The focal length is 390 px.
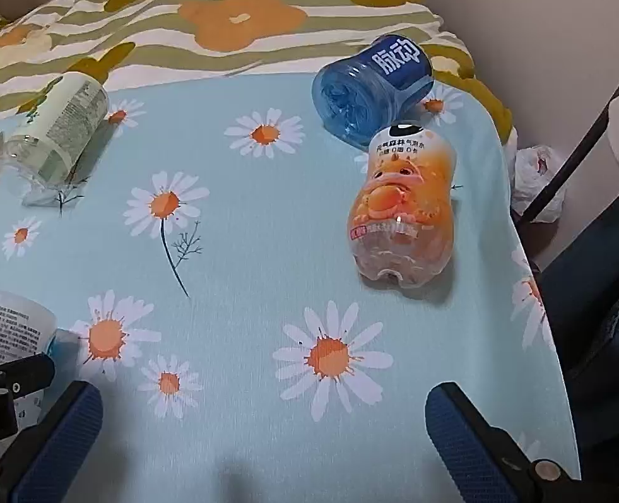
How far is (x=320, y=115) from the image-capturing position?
0.296m

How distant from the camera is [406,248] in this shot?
0.644ft

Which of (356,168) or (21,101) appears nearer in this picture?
(356,168)

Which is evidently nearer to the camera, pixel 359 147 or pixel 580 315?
pixel 580 315

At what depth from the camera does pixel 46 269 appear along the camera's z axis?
0.772ft

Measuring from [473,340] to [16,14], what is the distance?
1959 millimetres

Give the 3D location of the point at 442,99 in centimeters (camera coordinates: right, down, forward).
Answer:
(12.4, -13.8, 32.1)

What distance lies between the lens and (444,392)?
103mm

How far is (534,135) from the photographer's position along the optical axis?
2.287 feet

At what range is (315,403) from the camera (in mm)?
195

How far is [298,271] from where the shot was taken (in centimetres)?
23.7

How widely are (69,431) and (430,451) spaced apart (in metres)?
0.175

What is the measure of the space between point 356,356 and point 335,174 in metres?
0.133

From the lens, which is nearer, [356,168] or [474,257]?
[474,257]

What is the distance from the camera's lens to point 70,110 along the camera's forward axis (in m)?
0.255

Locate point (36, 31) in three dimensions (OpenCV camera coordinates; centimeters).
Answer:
(-82.5, -72.5, 85.3)

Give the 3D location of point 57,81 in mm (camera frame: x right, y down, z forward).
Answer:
(-211, -153, 261)

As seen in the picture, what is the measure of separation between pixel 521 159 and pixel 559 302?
546 mm

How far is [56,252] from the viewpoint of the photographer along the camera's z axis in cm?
24.3

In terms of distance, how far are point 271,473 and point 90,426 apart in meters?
0.115

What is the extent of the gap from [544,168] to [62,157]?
29.70 inches

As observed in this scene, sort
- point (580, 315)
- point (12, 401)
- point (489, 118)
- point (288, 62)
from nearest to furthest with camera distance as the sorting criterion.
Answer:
point (12, 401)
point (580, 315)
point (489, 118)
point (288, 62)

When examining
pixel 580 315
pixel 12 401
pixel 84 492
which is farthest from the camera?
pixel 580 315
